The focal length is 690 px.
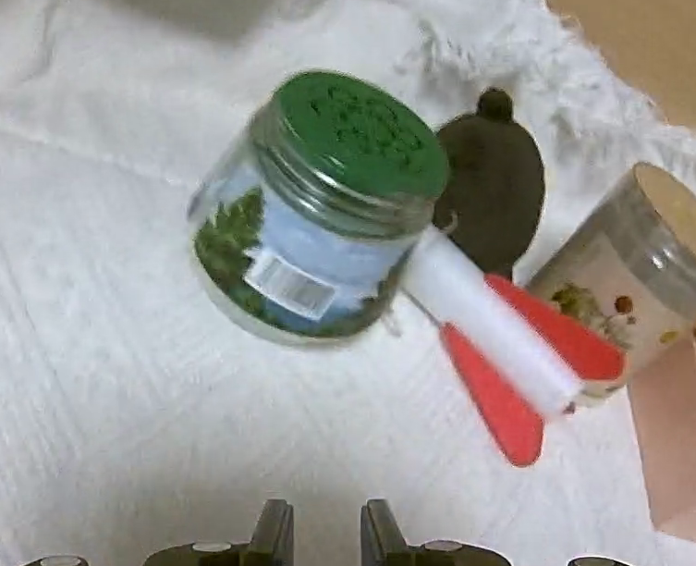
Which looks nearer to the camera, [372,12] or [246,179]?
[246,179]

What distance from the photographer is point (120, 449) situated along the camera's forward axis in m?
0.20

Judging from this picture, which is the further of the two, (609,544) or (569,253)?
(569,253)

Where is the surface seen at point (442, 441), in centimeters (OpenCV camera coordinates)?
(3.8, 6.2, 26.7)

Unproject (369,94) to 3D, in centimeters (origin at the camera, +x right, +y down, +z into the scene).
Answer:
(0.8, -7.0, 24.9)

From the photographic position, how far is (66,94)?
297 millimetres

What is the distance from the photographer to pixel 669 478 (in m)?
0.30

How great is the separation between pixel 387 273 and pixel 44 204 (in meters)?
0.14

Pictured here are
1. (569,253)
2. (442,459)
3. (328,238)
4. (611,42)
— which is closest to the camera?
(328,238)

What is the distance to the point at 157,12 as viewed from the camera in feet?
1.05

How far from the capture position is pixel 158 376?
226mm

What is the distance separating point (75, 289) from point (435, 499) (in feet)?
0.50

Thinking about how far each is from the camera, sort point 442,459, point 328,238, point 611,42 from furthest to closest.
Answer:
point 611,42, point 442,459, point 328,238

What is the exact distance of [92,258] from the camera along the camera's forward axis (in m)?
0.24

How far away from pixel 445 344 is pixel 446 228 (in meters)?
0.05

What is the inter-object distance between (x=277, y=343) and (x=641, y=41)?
338 mm

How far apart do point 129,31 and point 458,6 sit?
175mm

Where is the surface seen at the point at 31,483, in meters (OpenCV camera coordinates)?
(-0.092, 0.057, 0.179)

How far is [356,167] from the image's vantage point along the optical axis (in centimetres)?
21.5

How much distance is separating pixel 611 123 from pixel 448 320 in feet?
0.71

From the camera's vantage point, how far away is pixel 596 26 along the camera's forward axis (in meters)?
0.41

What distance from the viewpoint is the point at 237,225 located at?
23.0 centimetres

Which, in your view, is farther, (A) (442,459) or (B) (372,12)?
(B) (372,12)
